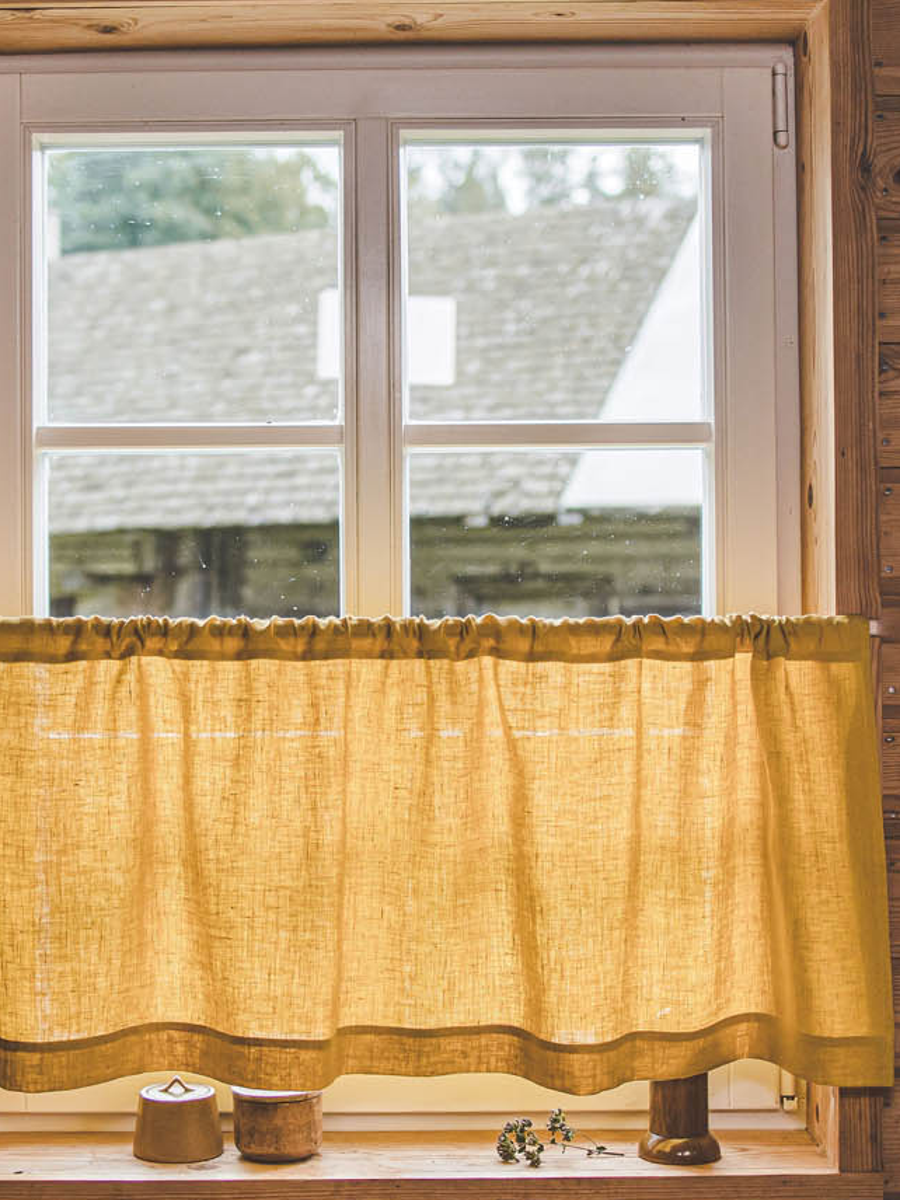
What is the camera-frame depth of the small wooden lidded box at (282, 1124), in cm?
193.2
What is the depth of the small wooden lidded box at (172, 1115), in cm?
194.0
